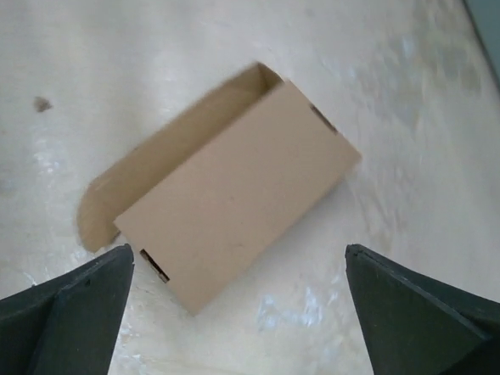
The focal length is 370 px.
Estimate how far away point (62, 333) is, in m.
0.088
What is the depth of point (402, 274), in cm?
10.2
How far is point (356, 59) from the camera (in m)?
0.380
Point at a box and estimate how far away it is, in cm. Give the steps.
Pixel: (206, 193)
Edges: (139, 253), (305, 97)
Size in pixels = sqrt((305 - 139)**2 + (253 - 97)**2) = 228 px
Real size ~ 17.9 cm
Depth = focal length * real size / size in pixels = 370 * 17.9 / 228 = 29.0 cm
